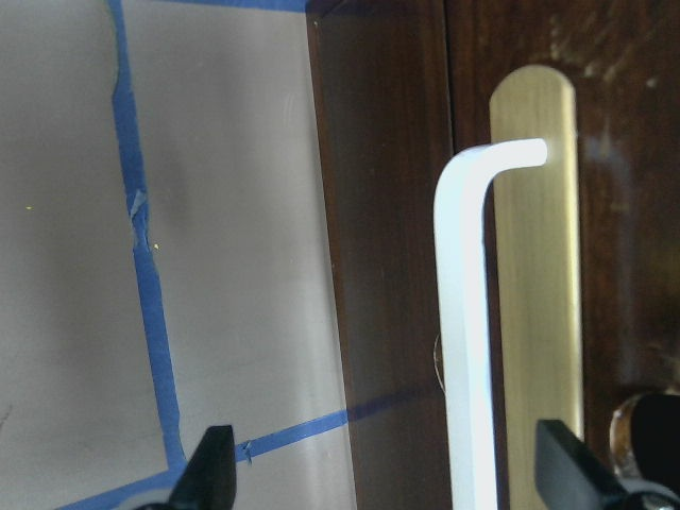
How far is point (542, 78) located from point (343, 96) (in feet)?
0.409

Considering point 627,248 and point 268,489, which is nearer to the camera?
point 627,248

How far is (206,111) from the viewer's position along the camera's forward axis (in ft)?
0.816

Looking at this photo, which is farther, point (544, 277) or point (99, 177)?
point (99, 177)

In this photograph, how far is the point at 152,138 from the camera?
0.238 m

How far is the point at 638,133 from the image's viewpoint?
0.406ft

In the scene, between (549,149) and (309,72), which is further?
(309,72)

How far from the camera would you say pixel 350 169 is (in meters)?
0.253

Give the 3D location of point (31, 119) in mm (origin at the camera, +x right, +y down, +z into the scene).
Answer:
(-136, -60, 214)

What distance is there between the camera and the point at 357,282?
0.267m

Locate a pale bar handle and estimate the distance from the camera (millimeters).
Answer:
[466,339], 136 millimeters

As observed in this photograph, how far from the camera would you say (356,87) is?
0.232 meters

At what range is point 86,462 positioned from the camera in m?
0.237

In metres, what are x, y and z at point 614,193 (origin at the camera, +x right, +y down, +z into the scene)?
(0.072, -0.017, 0.130)

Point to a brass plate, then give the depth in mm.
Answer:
[536,266], 147 mm

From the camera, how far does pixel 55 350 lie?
0.227 m

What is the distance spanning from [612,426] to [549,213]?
6.4 cm

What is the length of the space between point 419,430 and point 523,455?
0.263ft

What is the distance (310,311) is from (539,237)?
0.166 metres
